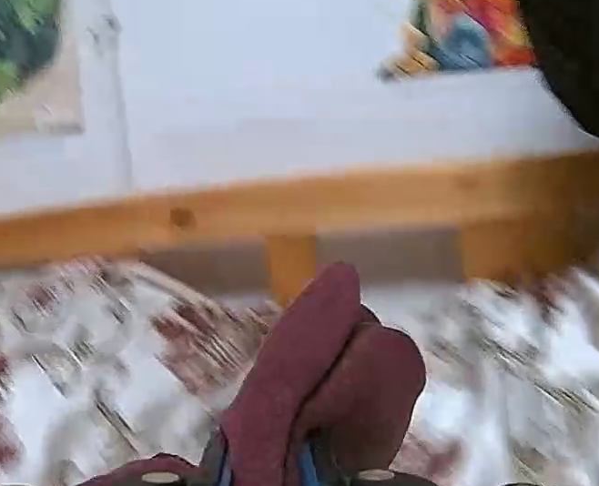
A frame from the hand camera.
Determine whether pixel (x=441, y=353) is positioned at a distance of less than 100 cm from the camera. yes
Please report the distance between the lens and pixel (x=581, y=341). 45.4 cm
For the log: distance between pixel (x=198, y=207) and pixel (x=441, y=353)? 29.1 cm
depth of pixel (x=466, y=60) 65.8 cm
Give me the range from the camera to pixel (x=198, y=207). 67.8 cm
Let me know whether pixel (x=346, y=143) is farther from the camera than 30 cm. yes
